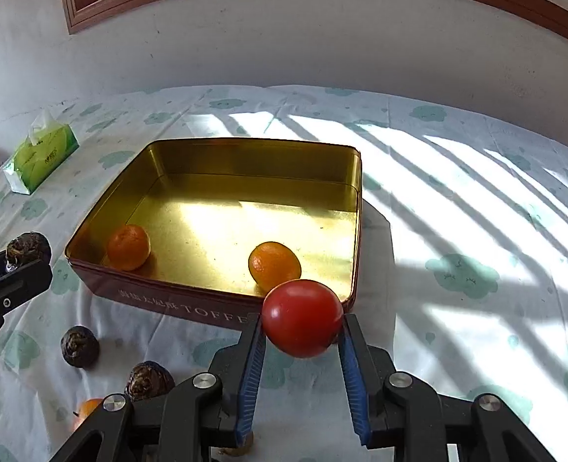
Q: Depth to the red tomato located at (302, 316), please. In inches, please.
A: The depth is 4.1 in.
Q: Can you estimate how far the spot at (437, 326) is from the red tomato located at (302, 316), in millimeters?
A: That's roughly 151 mm.
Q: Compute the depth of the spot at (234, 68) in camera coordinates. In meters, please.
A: The depth is 0.649 m.
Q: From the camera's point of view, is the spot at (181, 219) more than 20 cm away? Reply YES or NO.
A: YES
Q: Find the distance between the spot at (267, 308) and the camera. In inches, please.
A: Approximately 4.3 in.
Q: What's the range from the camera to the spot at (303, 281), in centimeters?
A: Maybe 11.4 cm.
